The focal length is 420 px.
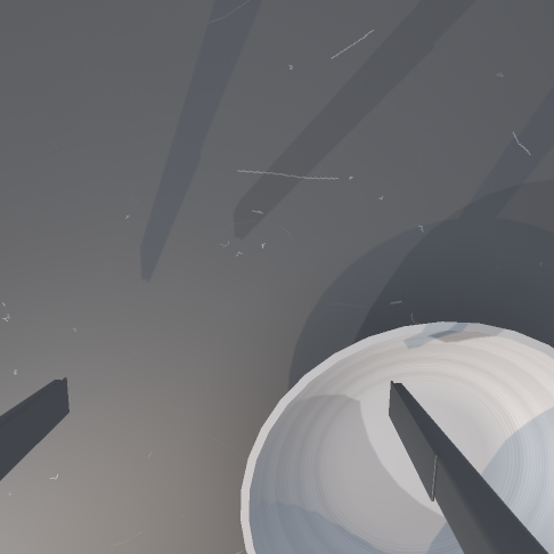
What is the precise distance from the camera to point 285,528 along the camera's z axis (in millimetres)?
170

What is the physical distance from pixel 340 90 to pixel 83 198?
0.350 ft

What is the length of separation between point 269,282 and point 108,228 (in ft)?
0.219

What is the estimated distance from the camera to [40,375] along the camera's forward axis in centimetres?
18.1

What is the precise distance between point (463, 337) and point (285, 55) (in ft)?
0.396

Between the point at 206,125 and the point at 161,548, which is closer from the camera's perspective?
the point at 206,125

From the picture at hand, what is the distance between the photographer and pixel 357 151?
15.9 cm

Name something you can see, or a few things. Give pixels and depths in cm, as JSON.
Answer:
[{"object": "bowl", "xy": [367, 493], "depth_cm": 18.1}]

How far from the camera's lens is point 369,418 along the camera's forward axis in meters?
0.175

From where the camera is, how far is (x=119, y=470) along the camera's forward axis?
0.188 m

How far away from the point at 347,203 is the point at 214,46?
75 millimetres

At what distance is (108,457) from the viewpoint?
0.187m

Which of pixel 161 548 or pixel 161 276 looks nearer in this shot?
pixel 161 276

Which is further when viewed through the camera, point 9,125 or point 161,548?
point 161,548

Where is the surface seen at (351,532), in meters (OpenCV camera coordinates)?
(0.033, 0.112, 0.183)

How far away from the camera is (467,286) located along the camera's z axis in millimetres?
167

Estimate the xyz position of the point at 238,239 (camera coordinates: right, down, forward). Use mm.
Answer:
(-15, -15, 167)

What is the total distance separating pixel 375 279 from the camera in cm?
16.8
